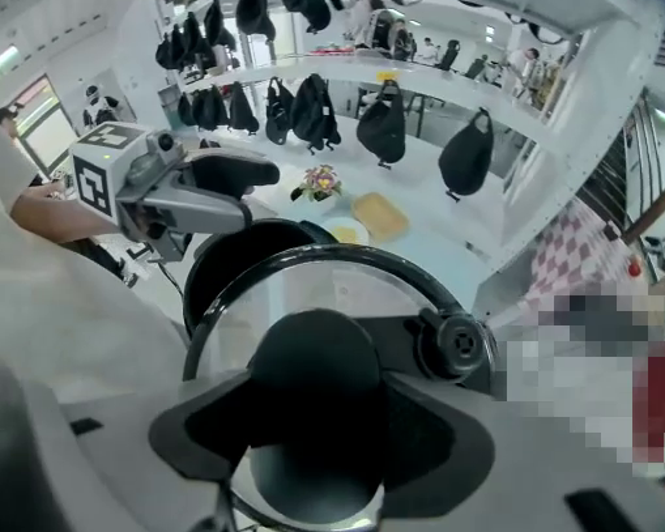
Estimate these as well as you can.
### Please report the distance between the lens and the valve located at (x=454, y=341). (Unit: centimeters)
10.9 centimeters.

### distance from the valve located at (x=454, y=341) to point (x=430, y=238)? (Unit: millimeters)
531 millimeters.

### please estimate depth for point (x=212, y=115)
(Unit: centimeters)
83.6 centimeters.

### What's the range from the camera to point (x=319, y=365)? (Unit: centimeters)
9.1 centimeters.

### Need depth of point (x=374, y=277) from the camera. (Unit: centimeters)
14.7 centimeters.

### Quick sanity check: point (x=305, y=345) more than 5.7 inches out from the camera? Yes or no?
No.

